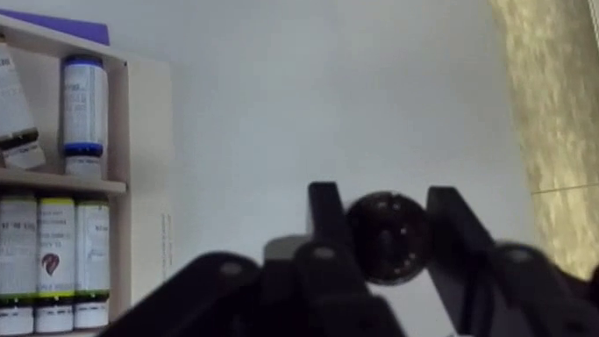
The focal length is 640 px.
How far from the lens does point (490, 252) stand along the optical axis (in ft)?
0.434

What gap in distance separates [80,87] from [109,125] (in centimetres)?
3.3

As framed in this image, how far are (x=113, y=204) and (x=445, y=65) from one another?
22.94 inches

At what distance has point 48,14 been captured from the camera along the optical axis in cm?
41.4

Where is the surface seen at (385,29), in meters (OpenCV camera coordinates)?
(0.101, -0.164, 0.761)

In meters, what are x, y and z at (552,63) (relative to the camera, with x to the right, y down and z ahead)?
(1.466, -0.612, 3.808)

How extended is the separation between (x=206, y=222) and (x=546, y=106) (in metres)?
3.481

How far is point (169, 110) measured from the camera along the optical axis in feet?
1.465

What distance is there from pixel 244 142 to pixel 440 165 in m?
0.353

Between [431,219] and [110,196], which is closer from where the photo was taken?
[431,219]

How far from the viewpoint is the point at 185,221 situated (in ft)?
1.559

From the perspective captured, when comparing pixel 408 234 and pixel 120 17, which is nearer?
pixel 408 234

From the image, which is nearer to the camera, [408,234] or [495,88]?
[408,234]

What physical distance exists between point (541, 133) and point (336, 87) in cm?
311.3

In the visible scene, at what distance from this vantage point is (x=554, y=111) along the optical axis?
371.1cm

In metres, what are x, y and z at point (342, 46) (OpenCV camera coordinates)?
(0.045, -0.130, 0.681)

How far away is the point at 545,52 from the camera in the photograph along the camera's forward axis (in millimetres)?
3773

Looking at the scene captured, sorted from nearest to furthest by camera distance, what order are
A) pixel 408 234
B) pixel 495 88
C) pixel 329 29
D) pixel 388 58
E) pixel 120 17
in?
pixel 408 234
pixel 120 17
pixel 329 29
pixel 388 58
pixel 495 88

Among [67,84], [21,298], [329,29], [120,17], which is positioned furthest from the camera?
[329,29]

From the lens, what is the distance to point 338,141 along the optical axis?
2.121 ft

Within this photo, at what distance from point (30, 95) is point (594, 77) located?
4534 millimetres

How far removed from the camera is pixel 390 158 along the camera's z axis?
28.35 inches

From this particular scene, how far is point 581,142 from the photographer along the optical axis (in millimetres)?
3941
